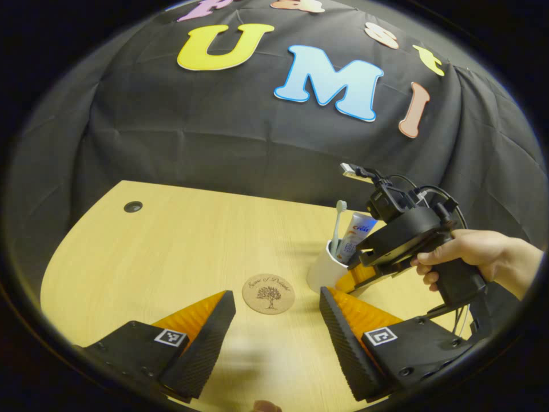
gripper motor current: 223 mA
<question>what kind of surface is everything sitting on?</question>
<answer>it's a light wood-look tabletop with a dark cloth hung behind it.</answer>
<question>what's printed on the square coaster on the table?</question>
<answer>the coaster is actually round, and it has a tree with some lettering on it.</answer>
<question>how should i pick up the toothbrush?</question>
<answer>by the handle, gently, keeping off the bristles</answer>
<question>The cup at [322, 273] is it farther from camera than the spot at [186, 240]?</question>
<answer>no</answer>
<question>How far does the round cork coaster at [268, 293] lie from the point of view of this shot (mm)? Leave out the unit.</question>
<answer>314</answer>
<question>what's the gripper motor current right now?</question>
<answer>223 mA</answer>
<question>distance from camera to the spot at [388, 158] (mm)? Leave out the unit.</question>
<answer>737</answer>
